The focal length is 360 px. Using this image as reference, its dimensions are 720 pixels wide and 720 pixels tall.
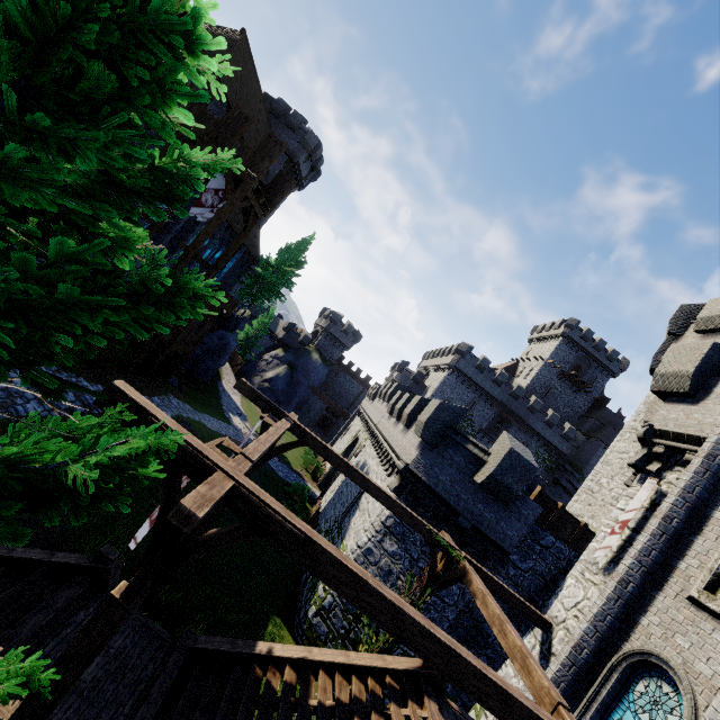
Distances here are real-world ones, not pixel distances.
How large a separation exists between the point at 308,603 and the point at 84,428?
52.5ft

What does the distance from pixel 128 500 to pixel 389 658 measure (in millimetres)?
9408

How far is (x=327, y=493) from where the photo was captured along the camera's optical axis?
28.6 m

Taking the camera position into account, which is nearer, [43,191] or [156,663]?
[43,191]

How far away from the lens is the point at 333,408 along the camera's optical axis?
182 feet

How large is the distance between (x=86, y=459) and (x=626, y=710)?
11.7m

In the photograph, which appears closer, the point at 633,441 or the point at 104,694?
the point at 104,694

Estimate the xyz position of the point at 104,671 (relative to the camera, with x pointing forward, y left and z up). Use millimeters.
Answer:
(6875, 4888, -5940)

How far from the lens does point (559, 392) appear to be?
182 ft

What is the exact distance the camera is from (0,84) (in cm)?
133

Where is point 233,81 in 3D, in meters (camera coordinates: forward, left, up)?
(25.86, 9.09, 20.00)

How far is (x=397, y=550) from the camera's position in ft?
48.0

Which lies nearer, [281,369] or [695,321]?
[695,321]

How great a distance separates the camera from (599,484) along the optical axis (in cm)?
1678

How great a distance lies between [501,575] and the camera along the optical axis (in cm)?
1442

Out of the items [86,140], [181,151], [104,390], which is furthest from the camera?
[104,390]

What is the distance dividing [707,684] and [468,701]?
8.82 m

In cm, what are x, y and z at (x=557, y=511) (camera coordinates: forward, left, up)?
(1454, -797, -611)

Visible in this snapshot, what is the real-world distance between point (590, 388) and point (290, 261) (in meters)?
48.5

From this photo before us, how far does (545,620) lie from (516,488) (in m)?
3.94

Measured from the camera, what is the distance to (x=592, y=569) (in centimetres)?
1045

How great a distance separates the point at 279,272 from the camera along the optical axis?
39562 millimetres

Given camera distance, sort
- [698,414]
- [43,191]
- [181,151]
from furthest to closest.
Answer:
[698,414]
[181,151]
[43,191]
